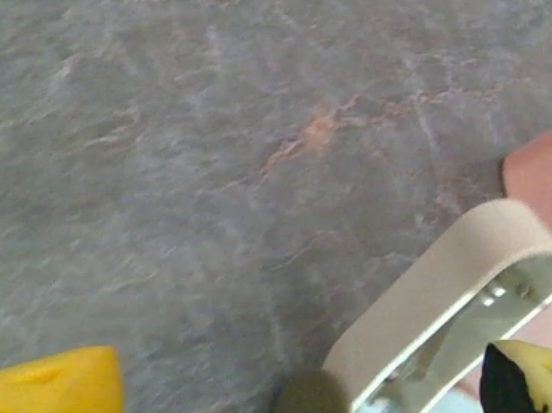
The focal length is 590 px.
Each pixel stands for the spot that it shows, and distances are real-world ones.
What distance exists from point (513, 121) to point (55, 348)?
239 mm

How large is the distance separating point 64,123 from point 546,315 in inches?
4.95

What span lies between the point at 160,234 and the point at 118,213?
1.1 cm

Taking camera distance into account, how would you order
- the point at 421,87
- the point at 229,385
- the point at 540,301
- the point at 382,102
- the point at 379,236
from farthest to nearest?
the point at 421,87 → the point at 382,102 → the point at 379,236 → the point at 229,385 → the point at 540,301

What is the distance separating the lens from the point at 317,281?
6.66 inches

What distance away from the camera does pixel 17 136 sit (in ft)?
0.418

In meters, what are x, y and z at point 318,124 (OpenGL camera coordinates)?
(0.014, 0.027, -0.190)

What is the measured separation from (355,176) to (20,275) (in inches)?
4.33

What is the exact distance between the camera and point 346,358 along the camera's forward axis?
0.438 ft

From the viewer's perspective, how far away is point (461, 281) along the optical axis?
0.116 metres

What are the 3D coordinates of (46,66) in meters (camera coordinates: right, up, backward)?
(-0.054, 0.033, -0.136)

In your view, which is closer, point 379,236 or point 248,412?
point 248,412

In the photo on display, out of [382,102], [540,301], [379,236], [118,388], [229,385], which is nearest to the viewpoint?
[118,388]

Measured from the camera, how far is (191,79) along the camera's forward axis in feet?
0.533

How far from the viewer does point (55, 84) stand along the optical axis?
13.7cm

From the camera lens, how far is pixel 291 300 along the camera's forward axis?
0.162m

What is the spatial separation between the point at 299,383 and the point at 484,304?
1.83 inches

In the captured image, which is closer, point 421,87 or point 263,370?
point 263,370

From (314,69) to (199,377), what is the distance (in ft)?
0.357

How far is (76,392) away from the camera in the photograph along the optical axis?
8.3 cm

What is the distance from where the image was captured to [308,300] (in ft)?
0.541

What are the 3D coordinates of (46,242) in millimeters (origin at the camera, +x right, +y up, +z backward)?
(-48, -7, -125)

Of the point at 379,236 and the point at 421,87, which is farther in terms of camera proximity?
the point at 421,87
